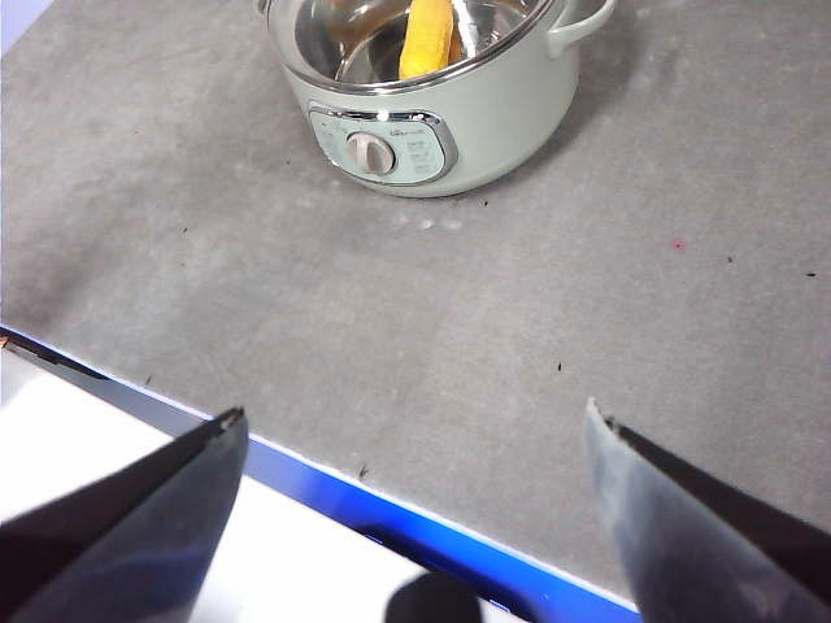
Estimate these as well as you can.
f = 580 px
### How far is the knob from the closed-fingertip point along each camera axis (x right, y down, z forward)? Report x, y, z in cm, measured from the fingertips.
(-4.2, -14.7, 31.6)

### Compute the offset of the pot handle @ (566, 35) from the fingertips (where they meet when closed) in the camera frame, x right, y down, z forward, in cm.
(9.9, -21.9, 28.1)

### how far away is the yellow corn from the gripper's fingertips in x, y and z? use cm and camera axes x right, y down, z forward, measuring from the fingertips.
(0.0, -24.8, 37.2)

